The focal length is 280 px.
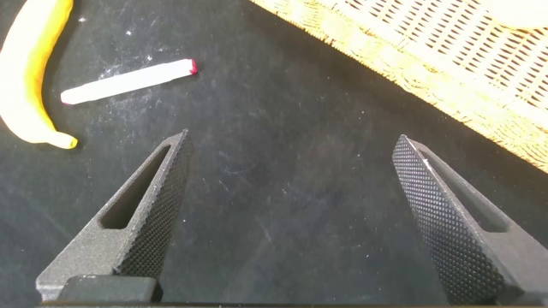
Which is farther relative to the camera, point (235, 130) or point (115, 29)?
point (115, 29)

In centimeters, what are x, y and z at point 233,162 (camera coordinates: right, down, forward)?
(-3.8, 0.6, 27.5)

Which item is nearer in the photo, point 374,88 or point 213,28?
point 374,88

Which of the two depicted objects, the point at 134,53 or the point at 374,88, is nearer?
the point at 374,88

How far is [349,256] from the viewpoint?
9.93 inches

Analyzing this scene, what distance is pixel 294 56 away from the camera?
0.272m

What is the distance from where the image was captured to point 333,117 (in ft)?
0.860

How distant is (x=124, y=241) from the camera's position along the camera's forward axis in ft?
0.240

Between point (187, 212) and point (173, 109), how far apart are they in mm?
107

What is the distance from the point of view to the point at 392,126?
0.253 meters

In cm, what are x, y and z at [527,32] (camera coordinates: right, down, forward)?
(21.8, -10.6, 23.6)

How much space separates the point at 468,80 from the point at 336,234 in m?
0.159

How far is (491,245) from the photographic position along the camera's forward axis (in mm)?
75

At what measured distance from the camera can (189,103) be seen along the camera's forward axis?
0.940 ft

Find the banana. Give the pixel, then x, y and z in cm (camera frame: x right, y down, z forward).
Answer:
(31, 69), at (-25.9, -9.4, 29.6)

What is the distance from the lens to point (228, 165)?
0.276 metres

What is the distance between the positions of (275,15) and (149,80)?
146mm

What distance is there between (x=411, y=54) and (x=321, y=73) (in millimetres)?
89
